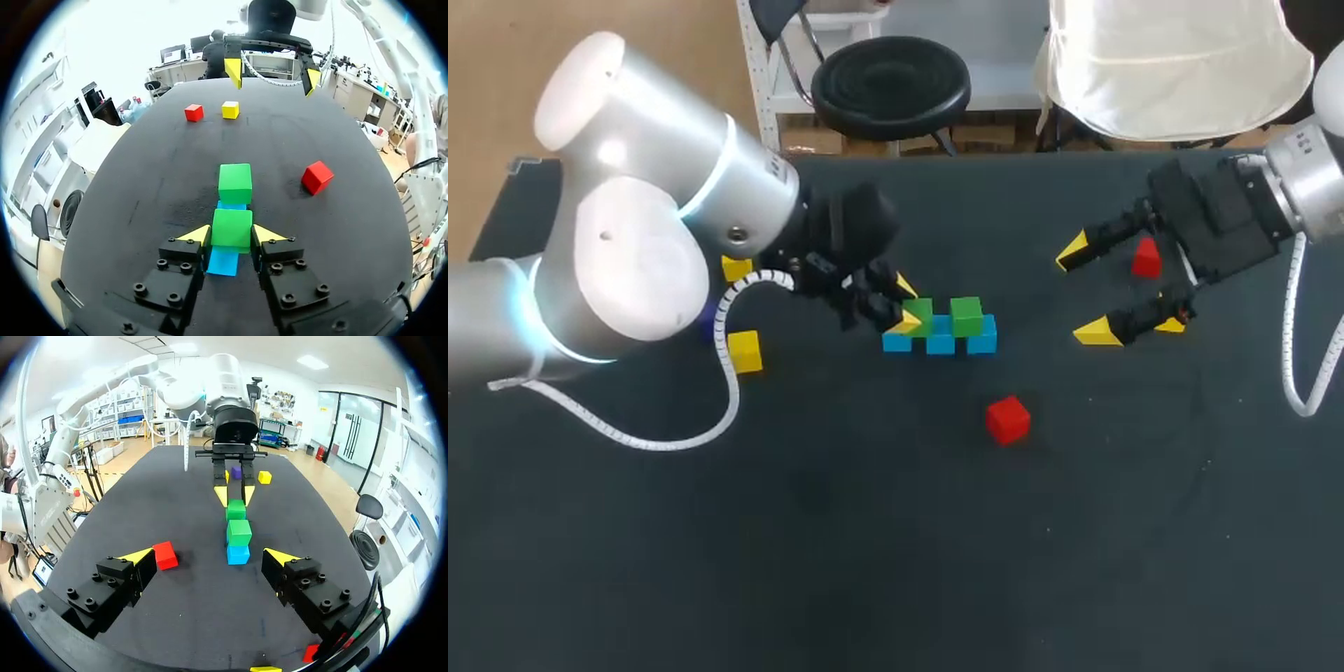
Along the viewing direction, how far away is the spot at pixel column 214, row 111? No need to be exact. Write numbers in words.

thirty-five centimetres

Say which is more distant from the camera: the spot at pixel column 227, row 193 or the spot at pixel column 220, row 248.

the spot at pixel column 227, row 193

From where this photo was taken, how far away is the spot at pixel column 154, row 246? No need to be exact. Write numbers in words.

fifteen centimetres

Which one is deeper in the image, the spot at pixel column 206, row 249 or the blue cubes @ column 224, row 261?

the blue cubes @ column 224, row 261

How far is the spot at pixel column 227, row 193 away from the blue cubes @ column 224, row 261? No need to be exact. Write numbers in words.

seven centimetres

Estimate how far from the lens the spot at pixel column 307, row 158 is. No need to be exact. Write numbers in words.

twenty-three centimetres

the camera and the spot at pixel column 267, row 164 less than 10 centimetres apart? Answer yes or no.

no

